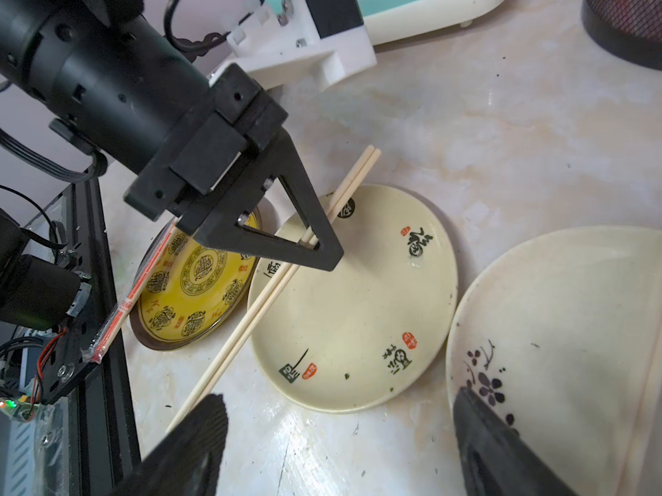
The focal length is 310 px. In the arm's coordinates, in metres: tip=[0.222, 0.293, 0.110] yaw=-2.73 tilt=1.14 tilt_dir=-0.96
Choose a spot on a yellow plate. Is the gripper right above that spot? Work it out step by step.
Yellow plate: pixel (199, 280)
Spot straight below the gripper: (408, 440)
Error right in the image ≈ -0.183 m
Error up in the image ≈ 0.123 m
Image right, in the arm's axes = (cos(yaw), sin(yaw)) = (cos(-2.73), sin(-2.73)) = (-0.916, -0.400)
Image up, in the arm's axes = (-sin(yaw), cos(yaw)) = (0.400, -0.916)
Move = error right * image right + error up * image up = -0.183 * (-0.916, -0.400) + 0.123 * (0.400, -0.916) = (0.217, -0.039) m
Target = tip + move = (0.222, 0.293) + (0.217, -0.039) = (0.439, 0.254) m
Length of the move = sqrt(0.217^2 + (-0.039)^2) = 0.220 m
Lined up (within 0.02 m)? 0.220 >= 0.02, so no
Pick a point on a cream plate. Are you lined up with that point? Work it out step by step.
Cream plate: pixel (350, 333)
Spot straight below the gripper: (408, 440)
Error right in the image ≈ -0.030 m
Error up in the image ≈ 0.058 m
Image right, in the arm's axes = (cos(yaw), sin(yaw)) = (cos(-2.73), sin(-2.73)) = (-0.916, -0.400)
Image up, in the arm's axes = (-sin(yaw), cos(yaw)) = (0.400, -0.916)
Move = error right * image right + error up * image up = -0.030 * (-0.916, -0.400) + 0.058 * (0.400, -0.916) = (0.051, -0.041) m
Target = tip + move = (0.222, 0.293) + (0.051, -0.041) = (0.273, 0.252) m
Length of the move = sqrt(0.051^2 + (-0.041)^2) = 0.065 m
Lined up (within 0.02 m)? 0.065 >= 0.02, so no
